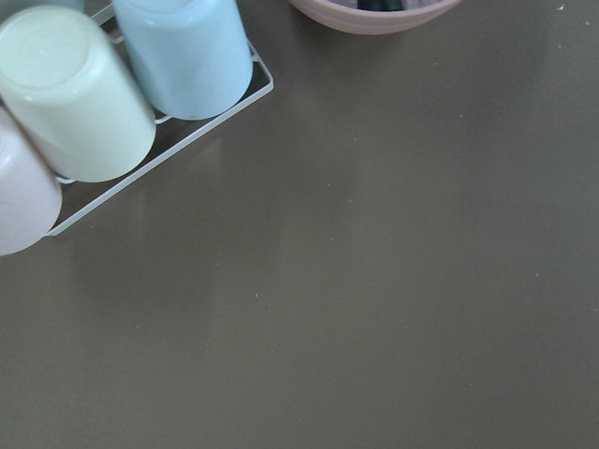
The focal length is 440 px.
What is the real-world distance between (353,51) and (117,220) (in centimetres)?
24.3

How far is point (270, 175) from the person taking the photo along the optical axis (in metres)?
0.364

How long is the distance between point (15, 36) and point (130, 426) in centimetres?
29.7

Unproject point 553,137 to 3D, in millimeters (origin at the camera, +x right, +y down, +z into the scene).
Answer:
(213, -76, 365)

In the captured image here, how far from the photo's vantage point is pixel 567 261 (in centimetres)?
36.3

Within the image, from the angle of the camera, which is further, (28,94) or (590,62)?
(590,62)

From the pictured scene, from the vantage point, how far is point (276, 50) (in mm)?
366

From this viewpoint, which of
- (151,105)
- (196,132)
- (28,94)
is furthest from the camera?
(196,132)

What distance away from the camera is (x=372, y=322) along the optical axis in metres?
0.362

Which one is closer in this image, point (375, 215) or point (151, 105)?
point (151, 105)

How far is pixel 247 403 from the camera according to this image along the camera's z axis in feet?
1.181

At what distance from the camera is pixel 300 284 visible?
362 millimetres

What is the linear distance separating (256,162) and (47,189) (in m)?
0.156

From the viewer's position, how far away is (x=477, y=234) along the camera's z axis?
36.3 cm

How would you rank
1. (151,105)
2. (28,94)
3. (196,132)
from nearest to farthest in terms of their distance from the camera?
(28,94) < (151,105) < (196,132)

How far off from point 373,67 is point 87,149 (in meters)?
0.235

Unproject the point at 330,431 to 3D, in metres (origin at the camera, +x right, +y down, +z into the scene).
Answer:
(0.026, 0.169, 0.360)

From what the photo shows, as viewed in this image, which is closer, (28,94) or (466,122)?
(28,94)

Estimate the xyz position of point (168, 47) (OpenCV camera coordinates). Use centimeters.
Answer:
(-7.0, -9.5, 23.0)

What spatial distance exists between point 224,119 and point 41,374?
261mm

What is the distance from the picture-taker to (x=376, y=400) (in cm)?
36.0

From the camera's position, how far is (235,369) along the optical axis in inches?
14.20

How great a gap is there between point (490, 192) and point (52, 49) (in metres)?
0.324
